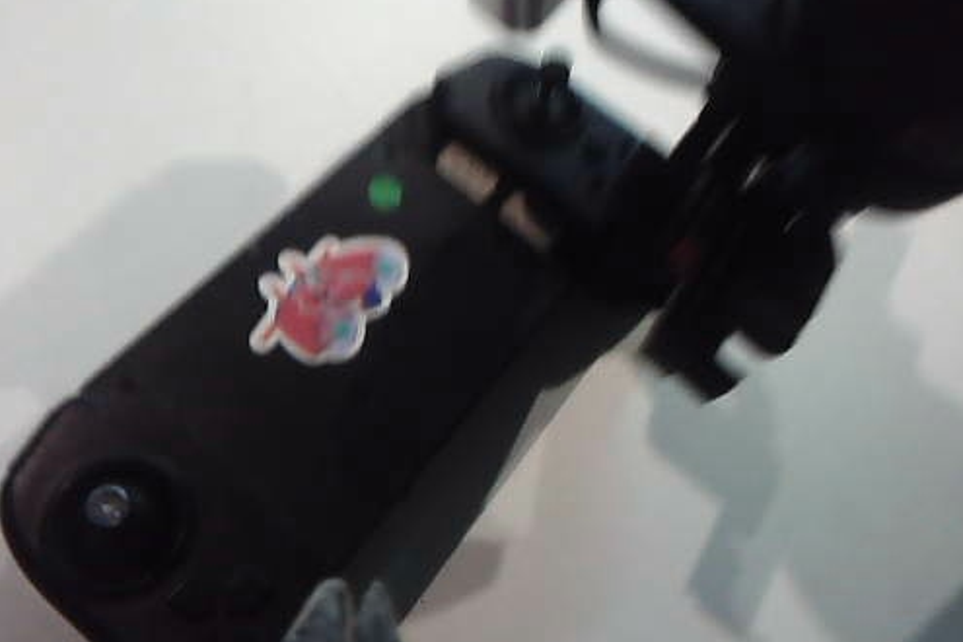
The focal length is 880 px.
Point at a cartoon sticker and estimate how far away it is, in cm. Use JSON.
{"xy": [331, 288], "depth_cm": 24.7}
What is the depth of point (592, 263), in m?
0.266
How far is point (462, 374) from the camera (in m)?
0.242
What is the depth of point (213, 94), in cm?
29.9
